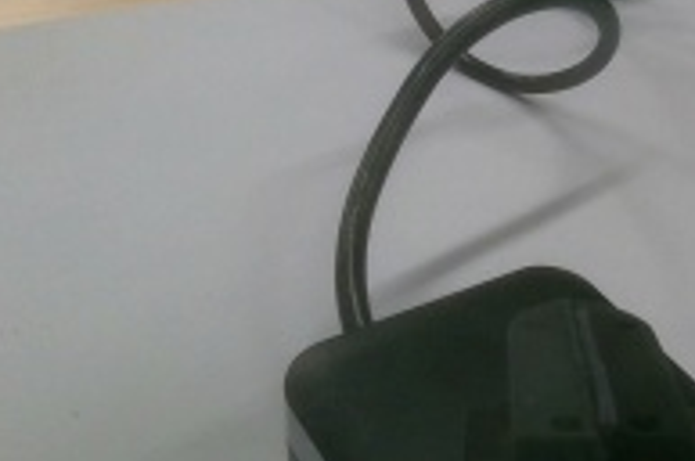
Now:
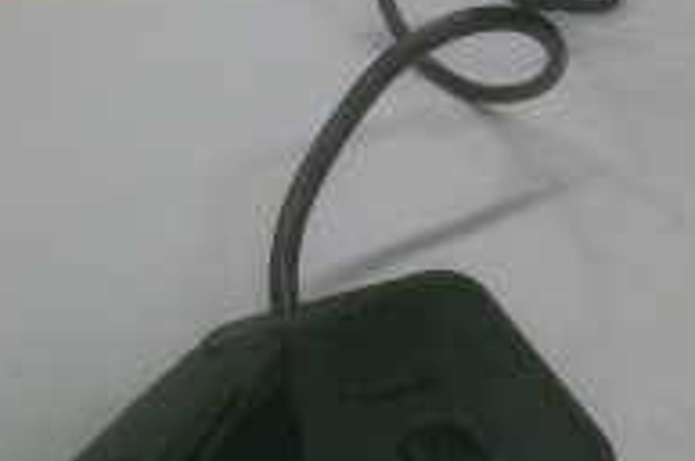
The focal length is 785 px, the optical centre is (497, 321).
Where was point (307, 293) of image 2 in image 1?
[380, 308]
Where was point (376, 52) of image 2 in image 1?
[416, 48]
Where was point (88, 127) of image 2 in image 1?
[119, 153]
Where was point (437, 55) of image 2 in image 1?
[476, 48]
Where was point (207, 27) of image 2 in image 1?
[230, 41]
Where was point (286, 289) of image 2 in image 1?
[357, 307]
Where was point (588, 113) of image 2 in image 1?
[635, 97]
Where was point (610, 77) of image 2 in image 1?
[650, 59]
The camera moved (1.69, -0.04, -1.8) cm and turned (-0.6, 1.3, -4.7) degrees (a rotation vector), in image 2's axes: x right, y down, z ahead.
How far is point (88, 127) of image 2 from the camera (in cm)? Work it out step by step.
In image 1: (119, 153)
Lens distortion: small
With the camera's turn undone = (119, 153) rotated by (0.6, -1.3, 4.7) degrees = (112, 111)
Parallax in x = 112 - 88 = 24 px
Pixels from centre = 112 - 497 = -385 px
Depth = (focal length * move right - pixels from centre * move ahead) / parallax = (785 * 1.69 - (-385) * (-1.8)) / 24 = (1326.65 - 693) / 24 = 633.65 / 24 = 26.4 cm
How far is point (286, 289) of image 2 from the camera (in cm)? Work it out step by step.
In image 1: (357, 307)
Lens distortion: small
With the camera's turn undone = (357, 307) rotated by (0.6, -1.3, 4.7) degrees = (340, 286)
Parallax in x = 340 - 286 = 54 px
Pixels from centre = 340 - 497 = -157 px
Depth = (focal length * move right - pixels from centre * move ahead) / parallax = (785 * 1.69 - (-157) * (-1.8)) / 54 = (1326.65 - 282.6) / 54 = 1044.05 / 54 = 19.3 cm
